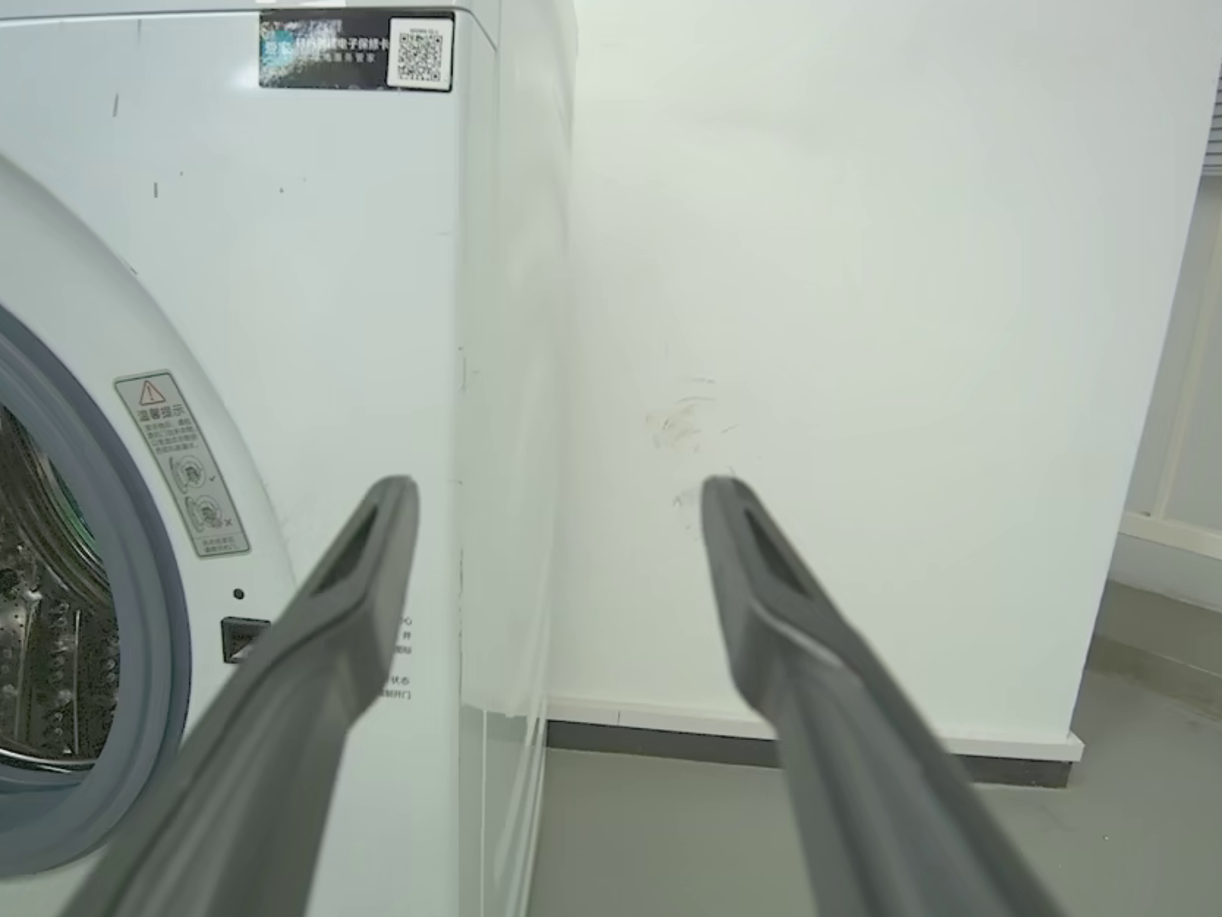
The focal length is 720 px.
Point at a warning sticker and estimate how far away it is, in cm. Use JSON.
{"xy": [151, 396], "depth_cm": 29.6}
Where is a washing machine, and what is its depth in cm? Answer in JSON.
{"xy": [93, 202], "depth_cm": 25.9}
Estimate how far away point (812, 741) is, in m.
0.075
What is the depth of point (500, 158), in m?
0.296
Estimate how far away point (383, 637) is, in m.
0.090
